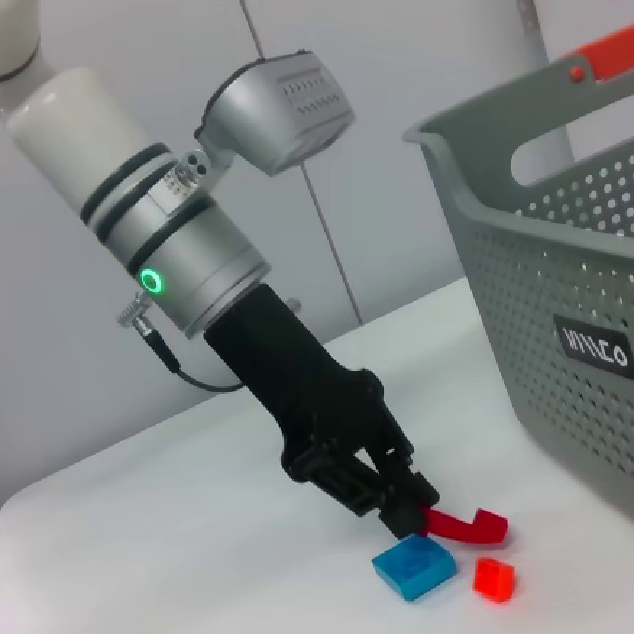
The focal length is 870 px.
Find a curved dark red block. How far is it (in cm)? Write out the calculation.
Pixel: (462, 524)
Edge pixels: (426, 520), (505, 530)
Apparent size = √((505 − 426)² + (530 − 520)²) = 80 px
Real size ≈ 4.0 cm
Distance = focal length × real size / apparent size = 870 × 4.0 / 80 = 43.5 cm
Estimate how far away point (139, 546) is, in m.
0.604
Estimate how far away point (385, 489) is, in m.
0.458
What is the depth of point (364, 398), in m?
0.447
